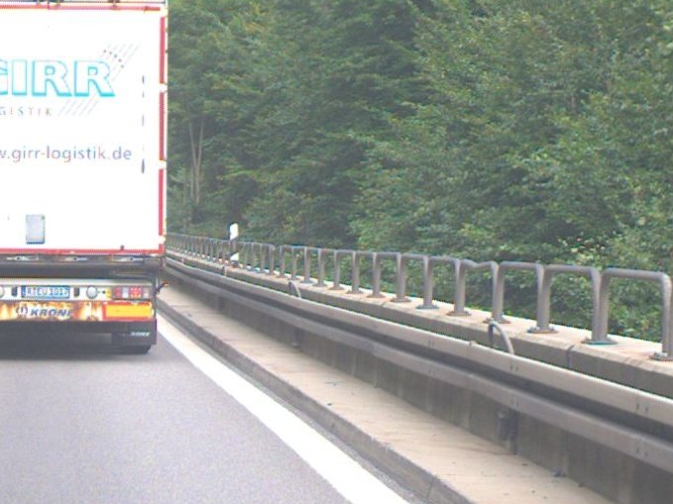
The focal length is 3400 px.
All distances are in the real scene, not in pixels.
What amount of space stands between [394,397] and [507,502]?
389 inches

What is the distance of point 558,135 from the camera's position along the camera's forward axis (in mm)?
54889

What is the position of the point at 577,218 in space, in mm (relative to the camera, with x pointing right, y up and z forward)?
(3732, 519, 53159)

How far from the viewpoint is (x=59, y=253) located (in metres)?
35.3

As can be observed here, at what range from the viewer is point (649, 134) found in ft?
161

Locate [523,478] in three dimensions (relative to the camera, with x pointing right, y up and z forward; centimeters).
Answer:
(101, -121, 1841)

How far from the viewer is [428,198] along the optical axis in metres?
75.1

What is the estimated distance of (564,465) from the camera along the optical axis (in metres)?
19.0

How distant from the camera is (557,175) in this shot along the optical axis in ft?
186

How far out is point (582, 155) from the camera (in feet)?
173

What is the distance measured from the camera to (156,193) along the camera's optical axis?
35.3 meters

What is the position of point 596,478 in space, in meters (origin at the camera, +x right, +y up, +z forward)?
(1.36, -1.19, 18.01)

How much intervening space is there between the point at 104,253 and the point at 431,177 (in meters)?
39.8

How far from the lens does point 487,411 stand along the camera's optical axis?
22.8 meters
